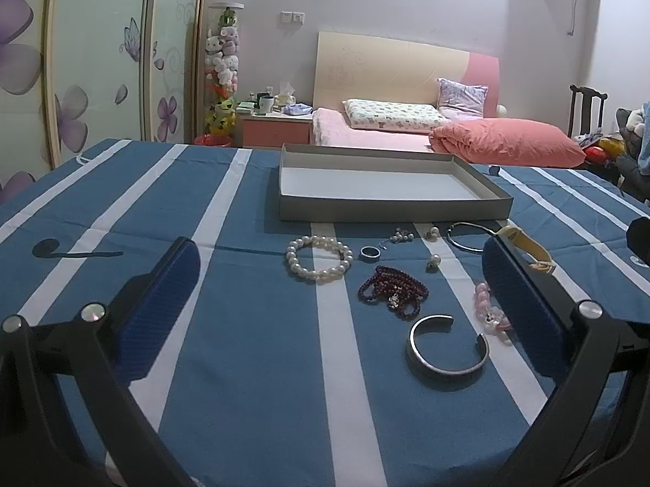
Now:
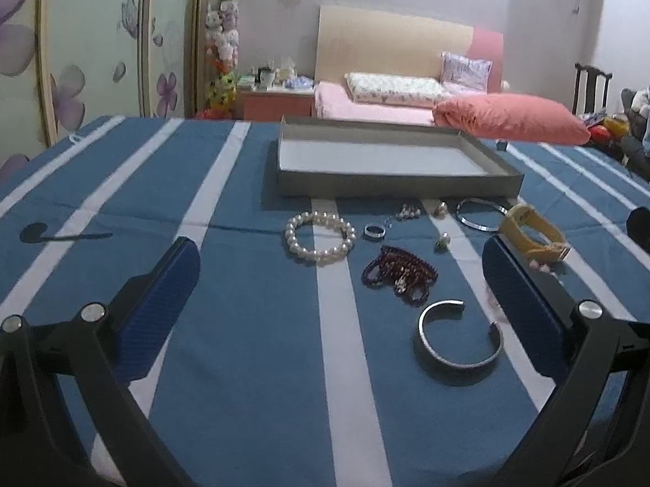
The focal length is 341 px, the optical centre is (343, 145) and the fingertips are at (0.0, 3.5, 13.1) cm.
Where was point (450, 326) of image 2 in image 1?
[439, 338]
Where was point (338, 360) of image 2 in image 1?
[336, 367]
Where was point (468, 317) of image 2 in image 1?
[456, 330]
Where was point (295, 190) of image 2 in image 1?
[295, 215]
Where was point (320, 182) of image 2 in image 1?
[319, 207]
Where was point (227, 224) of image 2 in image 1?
[232, 245]
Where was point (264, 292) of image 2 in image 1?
[268, 307]
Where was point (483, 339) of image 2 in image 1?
[470, 349]
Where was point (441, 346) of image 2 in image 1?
[431, 356]
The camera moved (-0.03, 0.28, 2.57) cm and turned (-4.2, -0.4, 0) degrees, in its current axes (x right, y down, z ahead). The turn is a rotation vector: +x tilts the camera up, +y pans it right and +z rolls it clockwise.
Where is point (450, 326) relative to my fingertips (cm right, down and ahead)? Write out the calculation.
Same point in image 1: (439, 338)
Lens distortion: too large to triangulate
Depth ≈ 22.0 cm
Right of the camera ≈ 8.0 cm
Down from the camera ≈ 13.6 cm
Offset = (right, down, depth) - fingertips = (8.0, 13.6, 22.0) - (0.0, 3.5, 13.1) = (8.0, 10.1, 8.9) cm
Between the fingers? no
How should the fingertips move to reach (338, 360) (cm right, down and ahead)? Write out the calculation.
Same point in image 1: (336, 367)
Lens distortion: too large to triangulate
Depth ≈ 18.8 cm
Right of the camera ≈ -0.3 cm
Down from the camera ≈ 13.8 cm
Offset = (right, down, depth) - fingertips = (-0.3, 13.8, 18.8) - (0.0, 3.5, 13.1) = (-0.3, 10.3, 5.7) cm
Between the fingers? no
